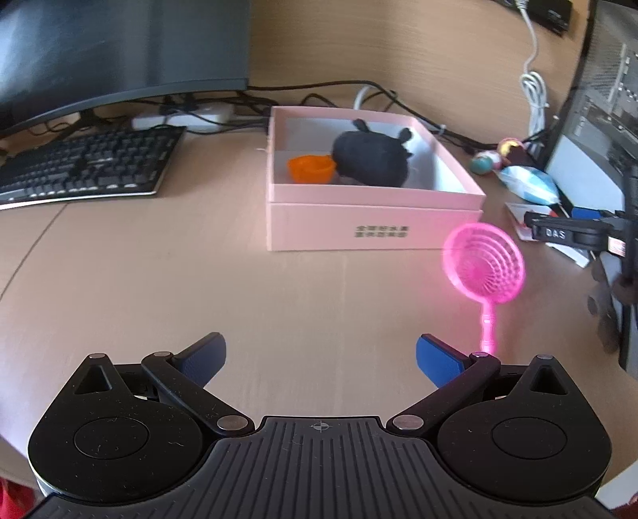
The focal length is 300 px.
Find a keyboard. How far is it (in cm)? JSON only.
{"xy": [79, 167], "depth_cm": 28.8}
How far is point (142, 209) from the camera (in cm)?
29.0
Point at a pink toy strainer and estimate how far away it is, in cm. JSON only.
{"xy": [484, 265], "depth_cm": 26.3}
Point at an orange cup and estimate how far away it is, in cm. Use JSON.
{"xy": [311, 168], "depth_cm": 31.1}
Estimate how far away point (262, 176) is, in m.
0.347
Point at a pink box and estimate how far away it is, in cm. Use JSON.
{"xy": [359, 229], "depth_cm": 25.6}
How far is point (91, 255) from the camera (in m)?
0.240
